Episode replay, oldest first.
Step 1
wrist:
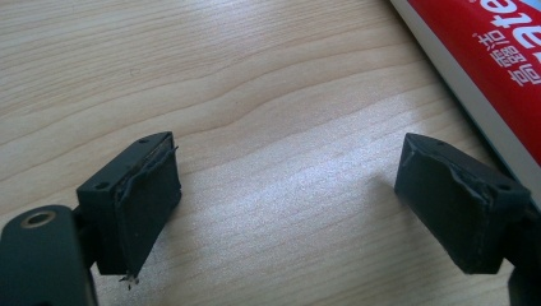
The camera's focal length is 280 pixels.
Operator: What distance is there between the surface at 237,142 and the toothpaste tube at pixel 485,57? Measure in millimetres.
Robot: 98
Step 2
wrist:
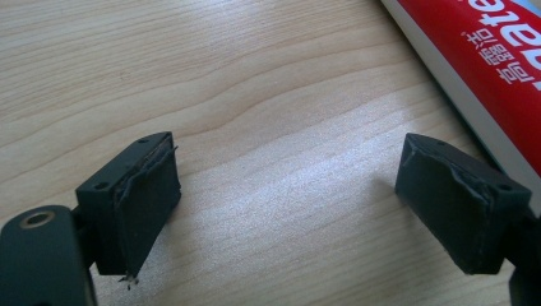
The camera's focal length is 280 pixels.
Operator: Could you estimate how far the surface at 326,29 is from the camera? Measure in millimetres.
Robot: 141
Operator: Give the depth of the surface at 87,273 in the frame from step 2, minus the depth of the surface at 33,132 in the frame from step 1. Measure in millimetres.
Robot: -68
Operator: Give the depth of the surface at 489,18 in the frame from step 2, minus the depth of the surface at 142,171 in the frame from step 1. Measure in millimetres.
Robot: 25
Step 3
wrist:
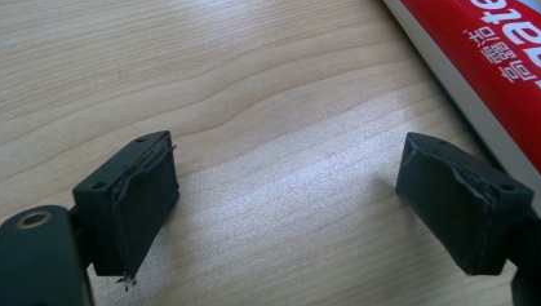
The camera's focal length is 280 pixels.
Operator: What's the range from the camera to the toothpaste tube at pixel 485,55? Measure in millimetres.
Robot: 98
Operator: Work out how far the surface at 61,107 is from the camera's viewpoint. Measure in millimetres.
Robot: 119
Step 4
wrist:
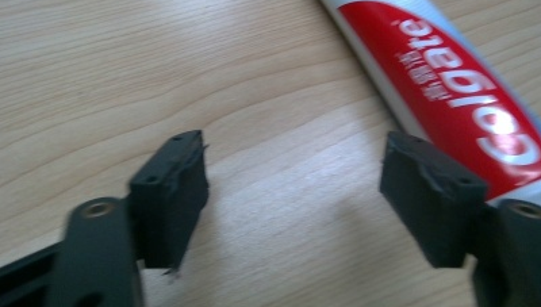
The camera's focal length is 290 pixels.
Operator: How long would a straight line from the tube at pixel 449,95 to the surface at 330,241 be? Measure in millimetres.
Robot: 71
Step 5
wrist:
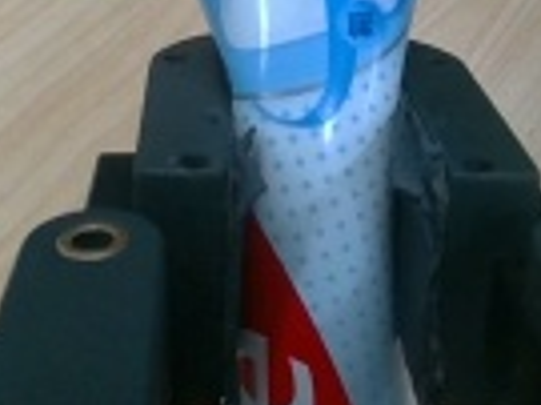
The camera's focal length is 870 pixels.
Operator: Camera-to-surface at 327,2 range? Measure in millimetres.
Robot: 89
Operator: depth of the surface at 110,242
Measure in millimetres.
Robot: 78
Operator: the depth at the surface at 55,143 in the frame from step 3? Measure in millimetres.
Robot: 112
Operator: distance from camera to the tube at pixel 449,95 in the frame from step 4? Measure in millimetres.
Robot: 106
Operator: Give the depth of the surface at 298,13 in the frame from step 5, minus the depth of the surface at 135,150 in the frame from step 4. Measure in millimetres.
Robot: -38
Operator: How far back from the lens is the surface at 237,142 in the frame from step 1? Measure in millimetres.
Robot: 115
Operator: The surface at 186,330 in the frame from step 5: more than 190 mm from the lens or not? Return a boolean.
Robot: False
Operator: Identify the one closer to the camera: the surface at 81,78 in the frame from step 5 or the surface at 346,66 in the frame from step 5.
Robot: surface at 346,66 in the frame from step 5
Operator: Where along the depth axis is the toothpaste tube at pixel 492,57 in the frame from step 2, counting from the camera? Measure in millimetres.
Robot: 96
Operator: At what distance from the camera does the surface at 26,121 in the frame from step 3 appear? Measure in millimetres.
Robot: 116
